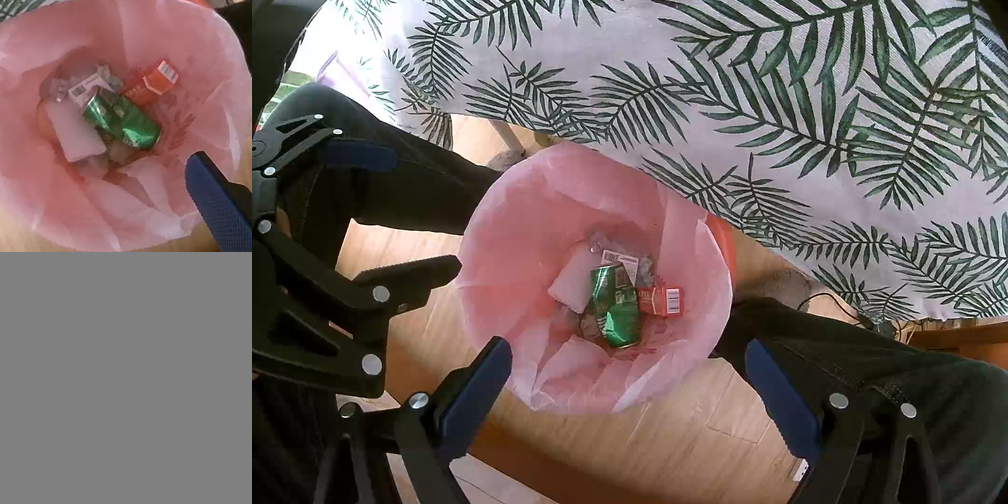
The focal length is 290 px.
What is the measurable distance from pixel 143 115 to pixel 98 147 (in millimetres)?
93

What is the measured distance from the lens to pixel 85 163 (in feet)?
1.490

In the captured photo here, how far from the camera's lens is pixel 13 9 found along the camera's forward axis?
0.204 m

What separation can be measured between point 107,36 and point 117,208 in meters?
0.238

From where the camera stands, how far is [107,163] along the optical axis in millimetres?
475

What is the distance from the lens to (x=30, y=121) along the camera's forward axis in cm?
42.5

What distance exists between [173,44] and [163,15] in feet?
0.178

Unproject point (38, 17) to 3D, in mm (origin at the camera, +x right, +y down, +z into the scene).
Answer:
(-92, -115, 284)

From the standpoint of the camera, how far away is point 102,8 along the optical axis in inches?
12.97

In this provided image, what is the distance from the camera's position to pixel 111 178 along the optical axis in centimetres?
42.0

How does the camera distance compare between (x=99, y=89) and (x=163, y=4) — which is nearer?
(x=163, y=4)

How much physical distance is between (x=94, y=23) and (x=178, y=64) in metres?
0.134

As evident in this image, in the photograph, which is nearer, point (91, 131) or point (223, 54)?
point (223, 54)

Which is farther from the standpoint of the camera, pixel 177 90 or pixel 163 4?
pixel 177 90

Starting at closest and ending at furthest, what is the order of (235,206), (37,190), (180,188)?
(235,206) < (37,190) < (180,188)

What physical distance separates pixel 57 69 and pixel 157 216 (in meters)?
0.293

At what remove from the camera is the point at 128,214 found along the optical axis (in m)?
0.314

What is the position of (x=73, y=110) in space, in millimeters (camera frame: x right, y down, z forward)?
(-88, -26, 478)

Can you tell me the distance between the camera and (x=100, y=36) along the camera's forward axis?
407 mm

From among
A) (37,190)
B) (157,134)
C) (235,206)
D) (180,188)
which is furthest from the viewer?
(157,134)

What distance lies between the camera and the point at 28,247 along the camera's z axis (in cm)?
53.0

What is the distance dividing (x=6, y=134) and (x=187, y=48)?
246 millimetres

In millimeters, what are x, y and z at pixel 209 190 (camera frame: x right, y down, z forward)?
(28, 22, 92)
